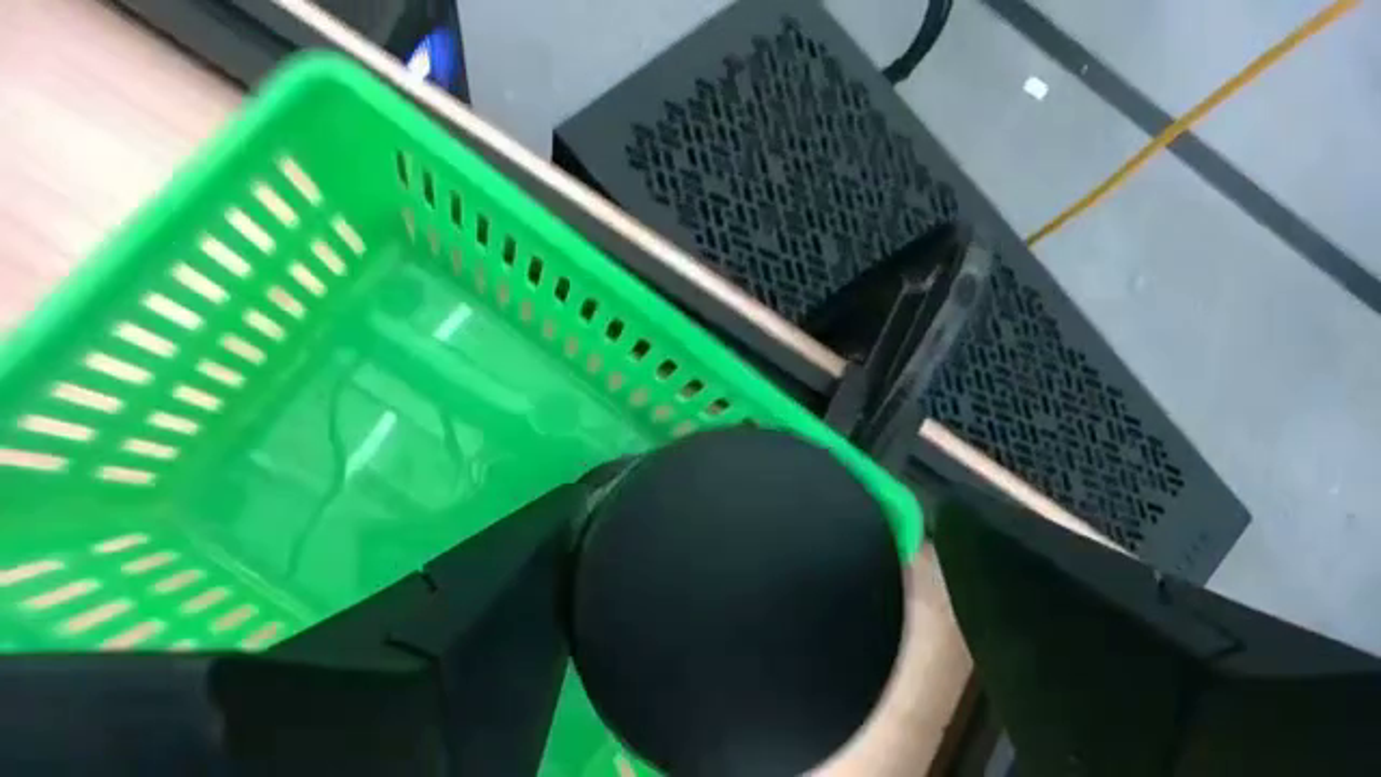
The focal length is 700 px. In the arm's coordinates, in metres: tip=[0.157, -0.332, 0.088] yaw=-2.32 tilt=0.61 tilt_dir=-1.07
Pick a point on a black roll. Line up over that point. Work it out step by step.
Black roll: at (734, 570)
Going straight down, the gripper lands at: (757, 509)
Offset right in the image ≈ -0.010 m
Offset up in the image ≈ -0.009 m
Image right, in the arm's axes = (cos(yaw), sin(yaw)) = (cos(-2.32), sin(-2.32)) = (-0.681, -0.732)
Image up, in the arm's axes = (-sin(yaw), cos(yaw)) = (0.732, -0.681)
Move = offset right × image right + offset up × image up = -0.010 × (-0.681, -0.732) + (-0.009) × (0.732, -0.681) = (0.000, 0.013) m
Target = tip + move = (0.157, -0.332) + (0.000, 0.013) = (0.157, -0.319) m
Length of the move = √(0.000² + 0.013²) = 0.013 m
Lined up to begin with (within 0.02 m)? 0.013 < 0.02, so yes
